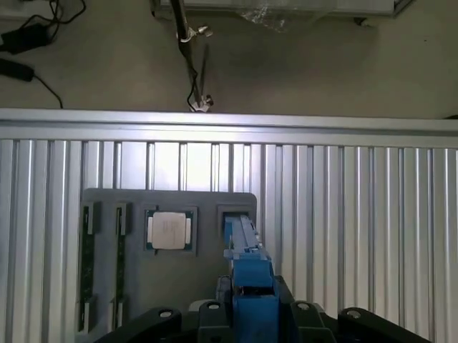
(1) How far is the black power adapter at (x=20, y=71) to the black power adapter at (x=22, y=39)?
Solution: About 5.1 in apart.
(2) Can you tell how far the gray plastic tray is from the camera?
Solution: Looks like 12.8 in.
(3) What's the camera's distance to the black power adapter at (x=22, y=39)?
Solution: That's 44.4 in.
